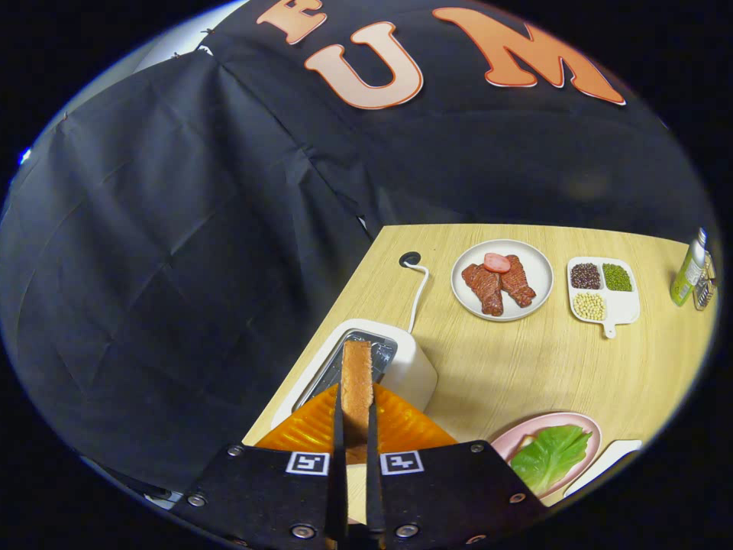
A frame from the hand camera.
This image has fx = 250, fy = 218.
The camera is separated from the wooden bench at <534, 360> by 30.8 centimeters.
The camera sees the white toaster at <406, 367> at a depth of 24.1 centimeters.
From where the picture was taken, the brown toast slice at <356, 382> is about 12.2 centimeters away.
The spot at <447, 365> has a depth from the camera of 37.6 centimeters.
